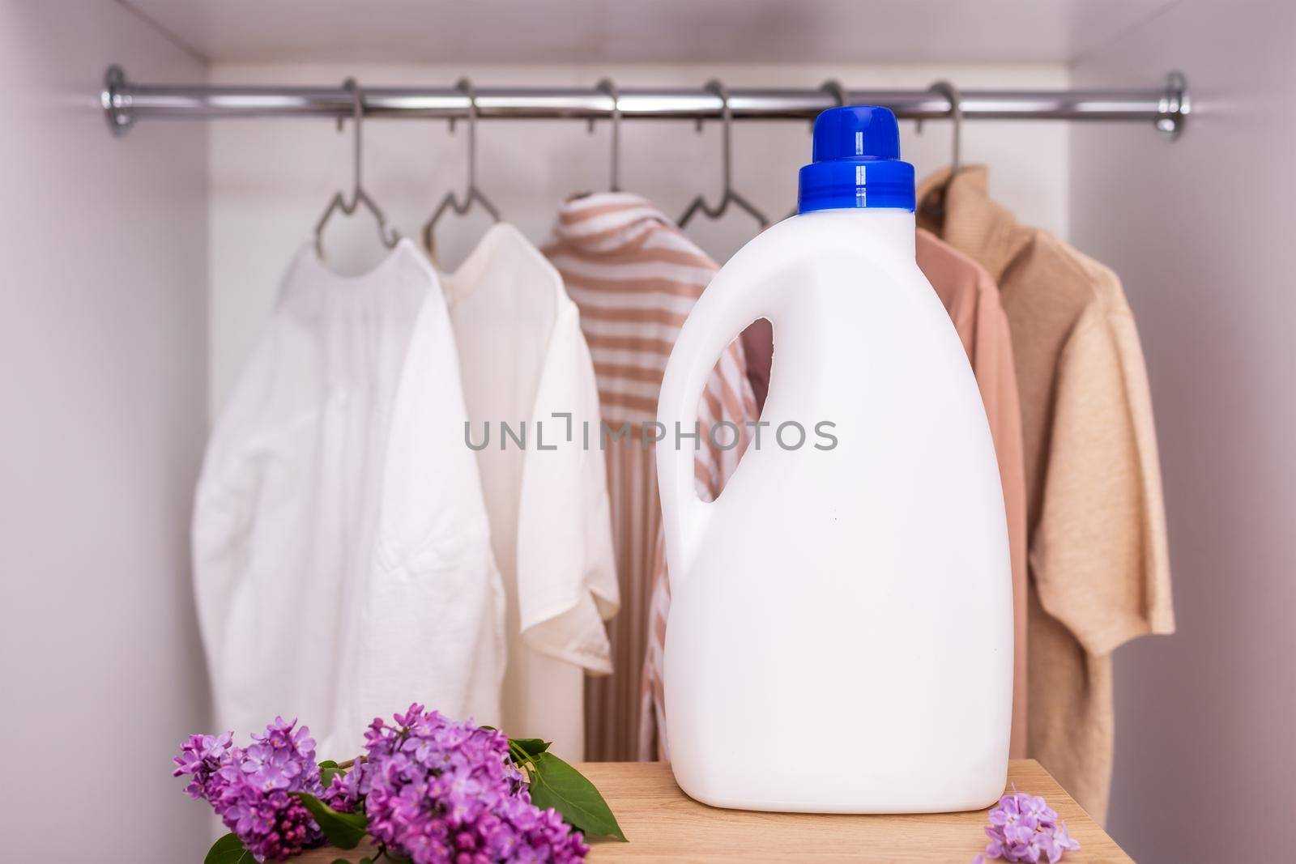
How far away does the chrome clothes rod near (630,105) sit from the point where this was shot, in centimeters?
Around 99.2 cm.

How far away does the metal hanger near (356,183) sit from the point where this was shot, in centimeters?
Around 100.1 cm.

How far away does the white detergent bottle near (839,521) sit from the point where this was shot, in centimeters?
Around 72.4 cm.

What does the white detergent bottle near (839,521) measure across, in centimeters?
Around 17.1 cm.

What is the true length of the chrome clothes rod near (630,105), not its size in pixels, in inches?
Around 29.5 in.

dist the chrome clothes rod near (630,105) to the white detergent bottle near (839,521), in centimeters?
Around 39.5 cm.

